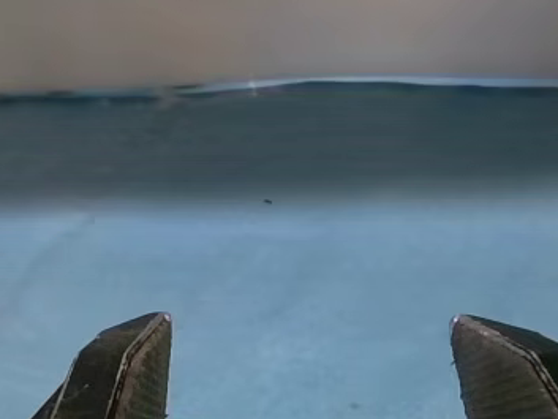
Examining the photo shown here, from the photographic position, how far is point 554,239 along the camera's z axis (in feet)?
0.923

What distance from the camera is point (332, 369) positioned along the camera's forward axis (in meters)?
0.231

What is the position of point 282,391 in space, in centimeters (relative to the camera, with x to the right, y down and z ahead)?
(0.2, 6.7, 22.5)

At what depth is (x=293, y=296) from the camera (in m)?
0.274

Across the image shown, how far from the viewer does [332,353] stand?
9.37 inches

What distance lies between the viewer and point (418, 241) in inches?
11.65

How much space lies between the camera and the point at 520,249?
27.9cm

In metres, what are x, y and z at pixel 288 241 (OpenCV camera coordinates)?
(0.005, 0.016, 0.314)

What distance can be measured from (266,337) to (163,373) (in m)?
0.166

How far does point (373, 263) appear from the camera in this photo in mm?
286

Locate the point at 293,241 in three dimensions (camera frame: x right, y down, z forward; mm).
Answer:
(8, 16, 313)

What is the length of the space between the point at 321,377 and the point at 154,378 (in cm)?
15.4

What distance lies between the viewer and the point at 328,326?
253 mm

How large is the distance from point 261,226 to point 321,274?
5.6 cm

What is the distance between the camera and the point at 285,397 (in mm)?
222

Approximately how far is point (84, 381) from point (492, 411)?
5.7cm
